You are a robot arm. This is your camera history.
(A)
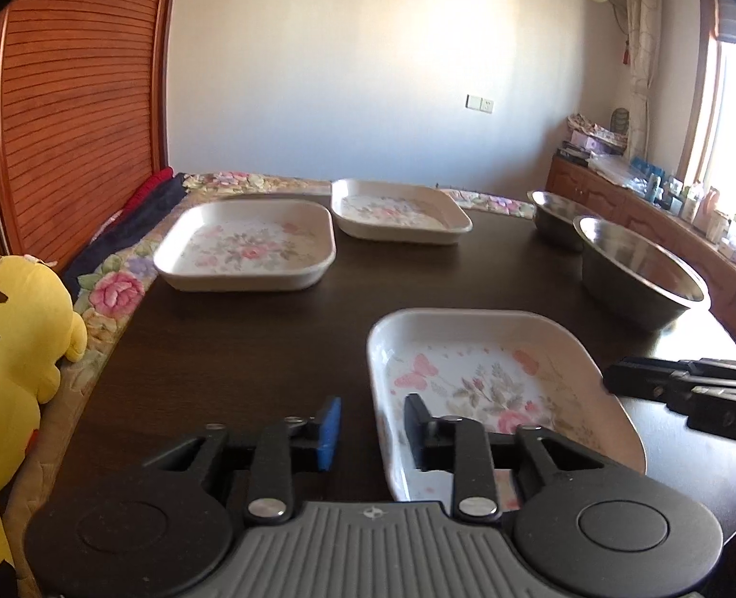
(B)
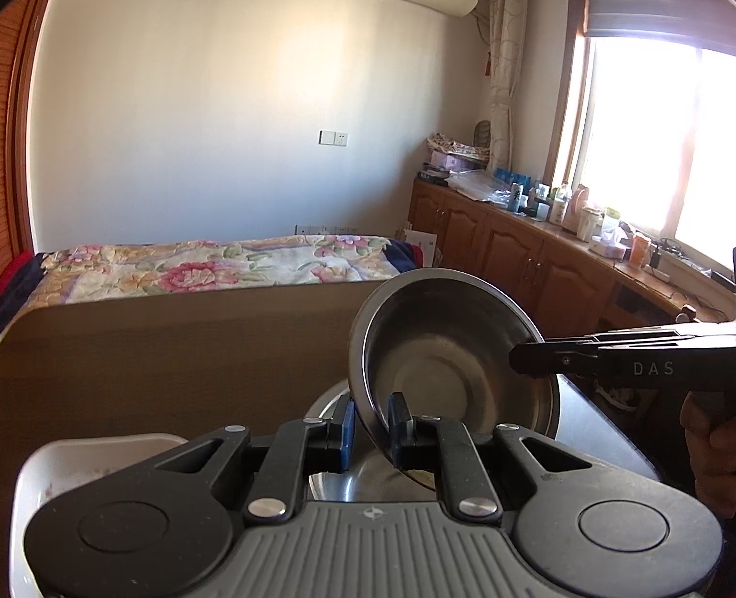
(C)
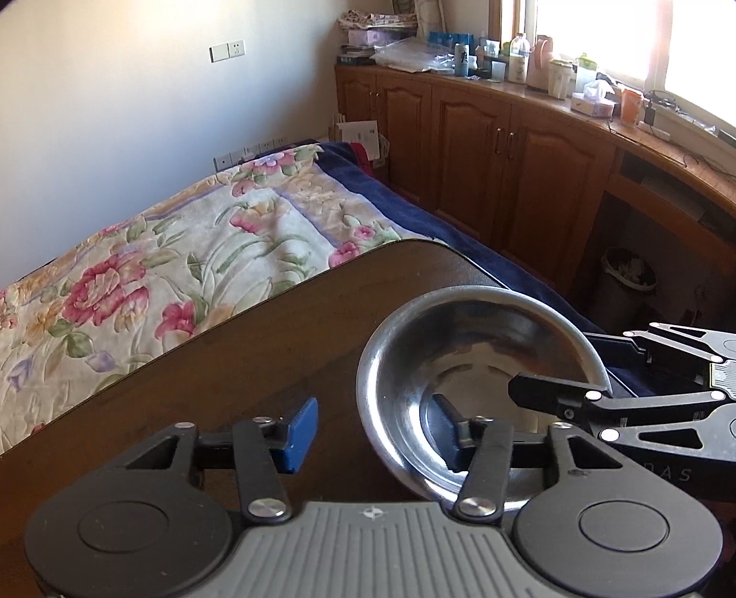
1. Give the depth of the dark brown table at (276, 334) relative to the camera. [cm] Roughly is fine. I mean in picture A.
22
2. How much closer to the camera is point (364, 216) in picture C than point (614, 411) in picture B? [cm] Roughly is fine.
32
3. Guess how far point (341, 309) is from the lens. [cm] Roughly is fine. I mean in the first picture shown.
25
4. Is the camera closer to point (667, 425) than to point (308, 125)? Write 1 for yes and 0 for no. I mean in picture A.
1
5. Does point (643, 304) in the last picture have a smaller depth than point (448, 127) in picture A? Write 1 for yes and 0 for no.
1
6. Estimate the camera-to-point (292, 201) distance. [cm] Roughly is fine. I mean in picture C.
93
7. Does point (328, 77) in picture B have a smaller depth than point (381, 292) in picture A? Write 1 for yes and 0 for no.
0
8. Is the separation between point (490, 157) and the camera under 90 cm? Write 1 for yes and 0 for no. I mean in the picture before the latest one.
0
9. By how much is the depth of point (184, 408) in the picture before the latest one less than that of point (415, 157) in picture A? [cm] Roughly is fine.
177
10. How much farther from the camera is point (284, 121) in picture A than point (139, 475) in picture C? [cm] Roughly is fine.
179
